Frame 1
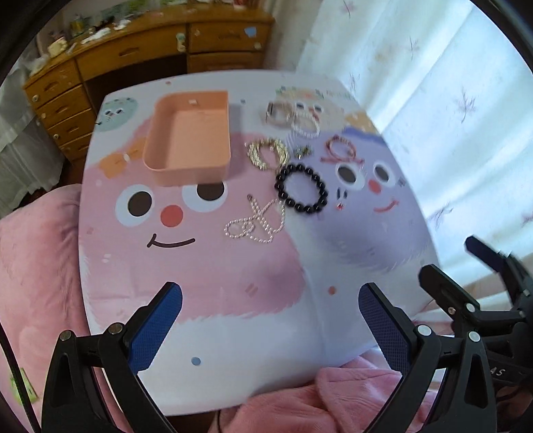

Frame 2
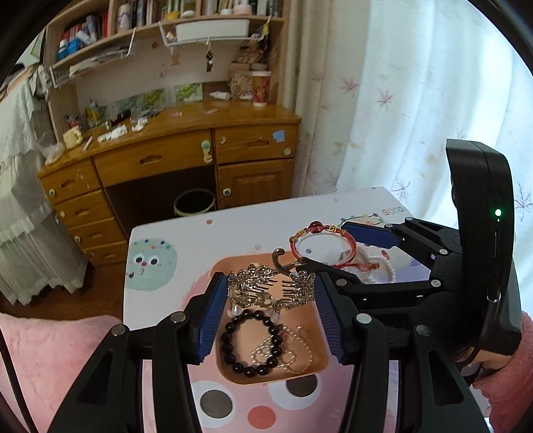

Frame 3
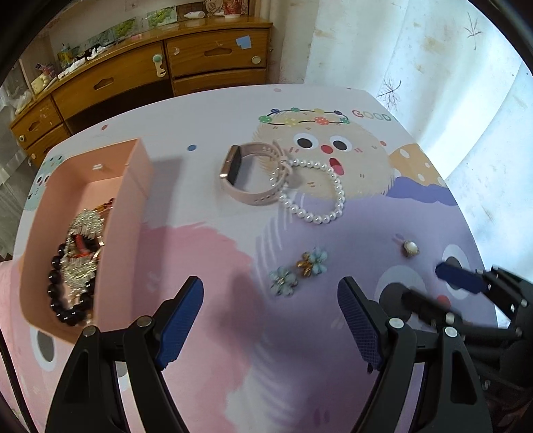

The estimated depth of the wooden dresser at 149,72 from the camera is four hundred eighty-nine millimetres.
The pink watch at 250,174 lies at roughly one hundred ninety-nine millimetres from the camera.
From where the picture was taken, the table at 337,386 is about one hundred ten millimetres away.
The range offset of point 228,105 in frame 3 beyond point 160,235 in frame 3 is one hundred one millimetres.
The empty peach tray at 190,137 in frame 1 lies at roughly three hundred thirty millimetres from the camera.
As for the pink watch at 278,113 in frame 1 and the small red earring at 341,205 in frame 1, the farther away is the pink watch.
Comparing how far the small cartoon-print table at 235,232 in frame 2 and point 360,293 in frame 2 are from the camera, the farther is the small cartoon-print table at 235,232 in frame 2.
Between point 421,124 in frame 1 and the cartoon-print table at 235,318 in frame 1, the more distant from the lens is point 421,124 in frame 1.
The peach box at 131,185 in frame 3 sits one hundred forty-five millimetres from the camera.
